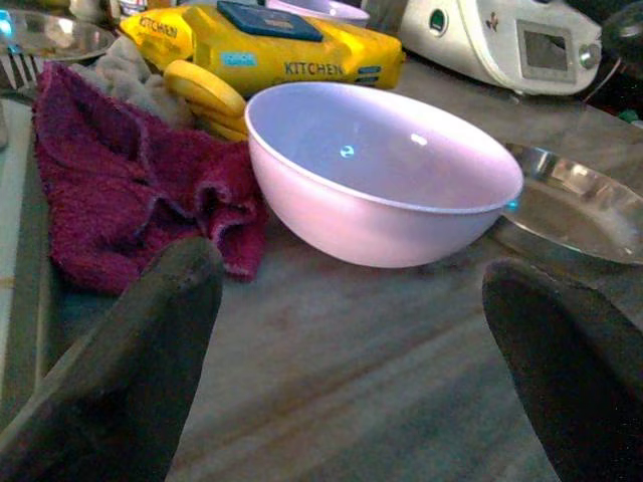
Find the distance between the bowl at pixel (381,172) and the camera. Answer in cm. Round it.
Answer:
26cm.
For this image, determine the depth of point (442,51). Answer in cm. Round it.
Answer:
61cm.
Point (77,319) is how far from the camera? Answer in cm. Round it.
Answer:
15cm.
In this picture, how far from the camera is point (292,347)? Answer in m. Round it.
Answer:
0.17m.
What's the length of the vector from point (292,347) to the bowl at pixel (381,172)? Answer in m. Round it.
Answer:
0.14m.
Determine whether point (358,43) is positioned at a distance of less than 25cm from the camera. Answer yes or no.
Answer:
No.
